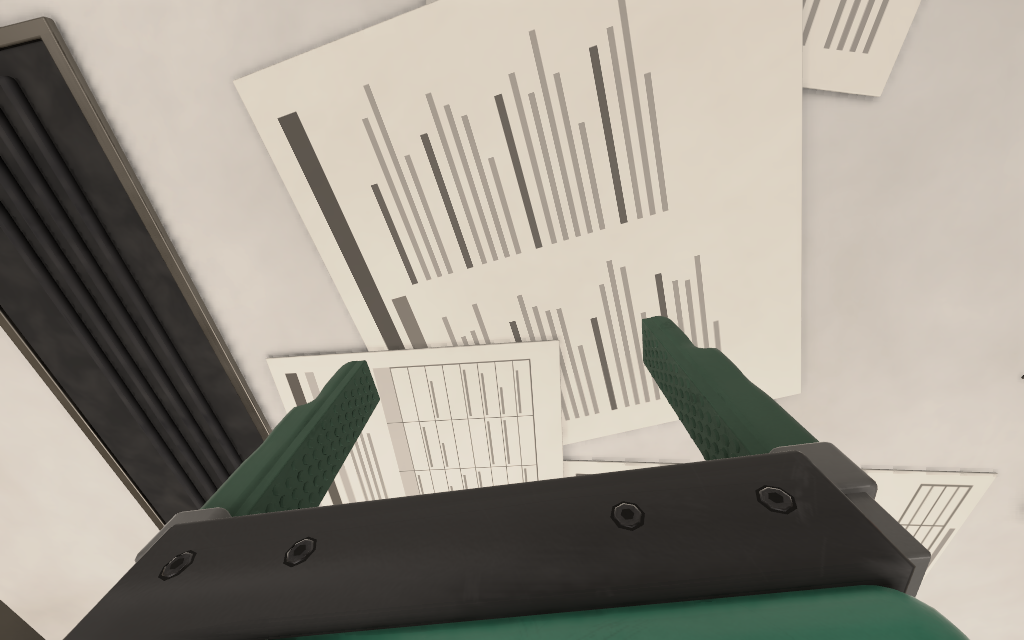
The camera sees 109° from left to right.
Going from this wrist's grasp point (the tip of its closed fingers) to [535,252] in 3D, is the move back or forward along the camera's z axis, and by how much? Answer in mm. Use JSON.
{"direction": "forward", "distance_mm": 249}

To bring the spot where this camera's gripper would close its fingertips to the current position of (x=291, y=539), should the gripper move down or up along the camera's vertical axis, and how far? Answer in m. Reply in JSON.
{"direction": "down", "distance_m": 0.019}

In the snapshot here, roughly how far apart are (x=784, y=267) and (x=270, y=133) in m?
0.545

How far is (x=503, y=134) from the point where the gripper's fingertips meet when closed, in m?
0.283

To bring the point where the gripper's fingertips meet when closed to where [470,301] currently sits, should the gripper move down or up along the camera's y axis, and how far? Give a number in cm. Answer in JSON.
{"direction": "up", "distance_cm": 3.8}

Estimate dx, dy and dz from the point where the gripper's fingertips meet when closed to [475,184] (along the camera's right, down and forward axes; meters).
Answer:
(-0.034, -0.153, 0.223)

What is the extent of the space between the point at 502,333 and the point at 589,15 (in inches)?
12.31

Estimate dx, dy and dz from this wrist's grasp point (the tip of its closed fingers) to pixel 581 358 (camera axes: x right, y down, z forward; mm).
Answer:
(88, 30, 299)

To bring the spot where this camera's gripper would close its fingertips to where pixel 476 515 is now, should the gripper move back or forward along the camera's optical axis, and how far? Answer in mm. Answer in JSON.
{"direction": "back", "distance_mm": 93}

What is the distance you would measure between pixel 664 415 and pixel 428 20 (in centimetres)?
49.6

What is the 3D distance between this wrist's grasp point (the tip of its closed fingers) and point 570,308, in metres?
0.284

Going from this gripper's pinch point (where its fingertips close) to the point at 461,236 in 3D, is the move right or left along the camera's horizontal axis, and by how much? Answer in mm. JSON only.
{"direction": "left", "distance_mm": 51}

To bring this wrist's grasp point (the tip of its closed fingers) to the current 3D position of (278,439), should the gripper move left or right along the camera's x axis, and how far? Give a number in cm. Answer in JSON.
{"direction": "left", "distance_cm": 6.5}

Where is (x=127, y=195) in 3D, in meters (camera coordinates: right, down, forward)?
(-0.396, -0.128, 0.382)

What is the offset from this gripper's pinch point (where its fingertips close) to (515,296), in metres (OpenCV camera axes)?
(0.007, -0.043, 0.269)

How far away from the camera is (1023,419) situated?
48.6cm

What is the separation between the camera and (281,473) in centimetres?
9.7

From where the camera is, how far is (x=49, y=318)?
0.437m

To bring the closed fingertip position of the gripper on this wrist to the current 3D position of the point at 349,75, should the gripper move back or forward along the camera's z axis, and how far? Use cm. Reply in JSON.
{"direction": "forward", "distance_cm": 18.8}

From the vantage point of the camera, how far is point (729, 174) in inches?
14.44
